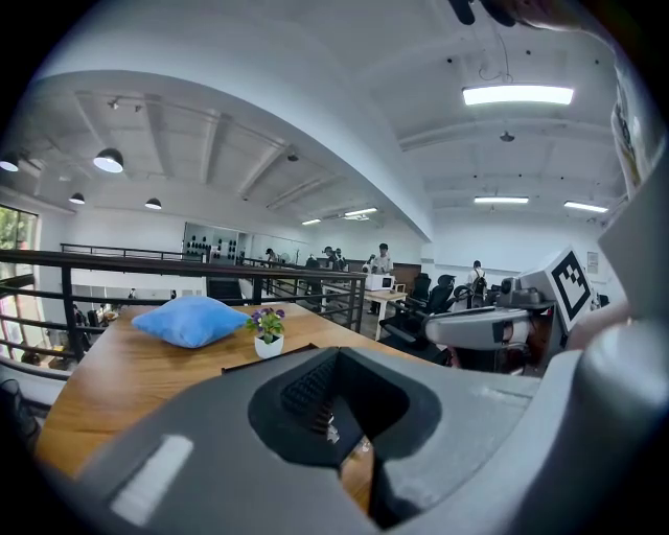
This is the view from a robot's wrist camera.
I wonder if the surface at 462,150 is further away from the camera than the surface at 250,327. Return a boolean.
true
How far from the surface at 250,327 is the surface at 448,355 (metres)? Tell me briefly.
Approximately 1.11 meters.
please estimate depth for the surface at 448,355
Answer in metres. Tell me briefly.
Close to 0.80 meters.
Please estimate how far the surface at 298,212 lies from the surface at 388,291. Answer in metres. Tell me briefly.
About 4.70 meters, straight-line.
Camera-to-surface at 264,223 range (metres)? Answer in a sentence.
It's 5.59 meters away.
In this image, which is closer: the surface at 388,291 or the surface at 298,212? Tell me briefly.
Should be the surface at 388,291.
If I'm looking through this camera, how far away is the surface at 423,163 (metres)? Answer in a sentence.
It's about 2.70 meters away.
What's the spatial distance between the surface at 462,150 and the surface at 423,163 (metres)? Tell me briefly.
Just about 0.84 meters.
